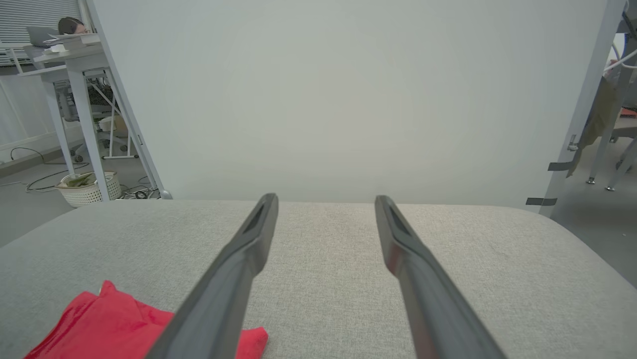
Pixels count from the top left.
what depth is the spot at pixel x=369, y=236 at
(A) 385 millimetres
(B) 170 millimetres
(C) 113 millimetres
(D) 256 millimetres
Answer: (A)
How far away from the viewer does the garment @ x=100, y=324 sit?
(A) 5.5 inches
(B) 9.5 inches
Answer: (B)
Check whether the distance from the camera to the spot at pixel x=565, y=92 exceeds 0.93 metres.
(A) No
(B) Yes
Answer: (A)
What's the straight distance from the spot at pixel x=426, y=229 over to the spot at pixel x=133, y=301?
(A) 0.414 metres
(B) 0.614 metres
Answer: (A)
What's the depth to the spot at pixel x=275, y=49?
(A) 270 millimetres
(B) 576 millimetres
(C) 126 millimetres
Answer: (B)
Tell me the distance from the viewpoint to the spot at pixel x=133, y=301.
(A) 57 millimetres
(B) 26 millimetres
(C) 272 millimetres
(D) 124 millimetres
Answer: (C)
